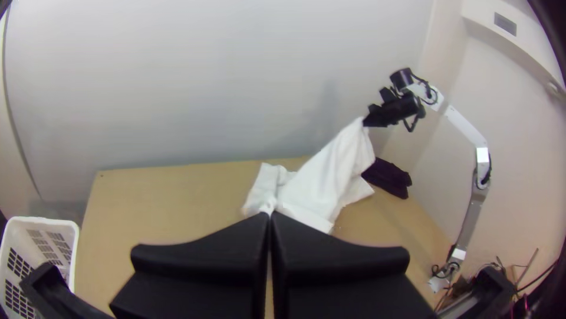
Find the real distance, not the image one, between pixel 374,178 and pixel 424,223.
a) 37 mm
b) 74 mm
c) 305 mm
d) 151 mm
c
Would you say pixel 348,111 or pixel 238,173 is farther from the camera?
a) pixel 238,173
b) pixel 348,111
b
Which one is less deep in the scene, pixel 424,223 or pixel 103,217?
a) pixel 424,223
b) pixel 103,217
b
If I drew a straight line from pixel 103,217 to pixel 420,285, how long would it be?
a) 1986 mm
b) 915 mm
b
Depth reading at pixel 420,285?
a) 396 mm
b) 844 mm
a
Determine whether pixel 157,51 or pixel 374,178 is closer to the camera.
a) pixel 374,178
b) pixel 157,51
b
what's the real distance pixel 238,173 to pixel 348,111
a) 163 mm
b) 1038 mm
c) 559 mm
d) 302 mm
c
